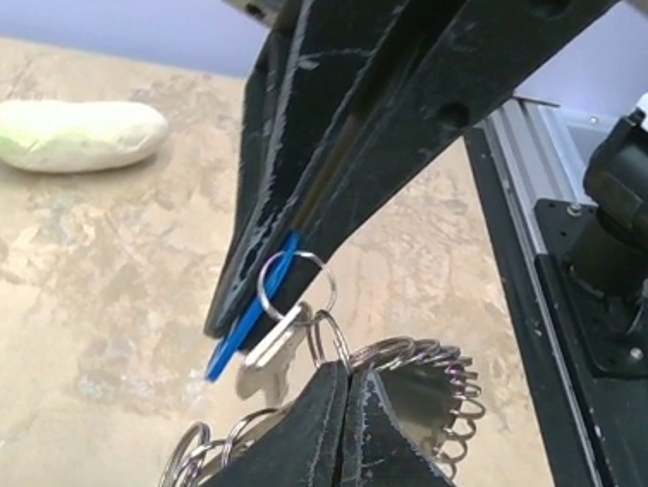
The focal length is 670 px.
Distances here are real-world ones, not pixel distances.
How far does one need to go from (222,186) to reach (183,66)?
0.780 ft

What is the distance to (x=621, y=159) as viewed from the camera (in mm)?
457

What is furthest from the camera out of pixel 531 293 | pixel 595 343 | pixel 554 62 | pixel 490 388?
pixel 554 62

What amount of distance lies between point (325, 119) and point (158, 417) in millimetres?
293

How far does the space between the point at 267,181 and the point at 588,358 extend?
39.5 centimetres

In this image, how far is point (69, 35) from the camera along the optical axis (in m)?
0.717

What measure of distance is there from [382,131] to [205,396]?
299 millimetres

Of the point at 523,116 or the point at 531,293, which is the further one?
the point at 523,116

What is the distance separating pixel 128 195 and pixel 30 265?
97 mm

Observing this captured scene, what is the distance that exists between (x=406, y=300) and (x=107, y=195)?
24.0cm

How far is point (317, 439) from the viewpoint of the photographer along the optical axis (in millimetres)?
99

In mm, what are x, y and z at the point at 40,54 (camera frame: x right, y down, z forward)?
(-262, -175, 653)

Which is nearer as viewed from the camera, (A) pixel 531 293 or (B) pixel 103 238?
(B) pixel 103 238

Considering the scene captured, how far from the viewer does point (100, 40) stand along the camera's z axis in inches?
28.38

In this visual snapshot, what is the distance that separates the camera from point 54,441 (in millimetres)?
373

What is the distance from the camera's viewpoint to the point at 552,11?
125mm

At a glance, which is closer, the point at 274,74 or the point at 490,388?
the point at 274,74

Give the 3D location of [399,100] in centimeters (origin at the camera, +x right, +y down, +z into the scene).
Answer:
(1.6, -3.0, 14.3)

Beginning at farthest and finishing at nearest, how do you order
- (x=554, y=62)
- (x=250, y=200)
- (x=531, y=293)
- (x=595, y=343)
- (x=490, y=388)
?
(x=554, y=62)
(x=531, y=293)
(x=595, y=343)
(x=490, y=388)
(x=250, y=200)

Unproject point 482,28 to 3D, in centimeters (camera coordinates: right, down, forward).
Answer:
(3.1, -4.2, 13.0)

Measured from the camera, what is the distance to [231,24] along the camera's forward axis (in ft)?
2.320

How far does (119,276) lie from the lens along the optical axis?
46.8 cm

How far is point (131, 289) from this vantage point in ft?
1.513
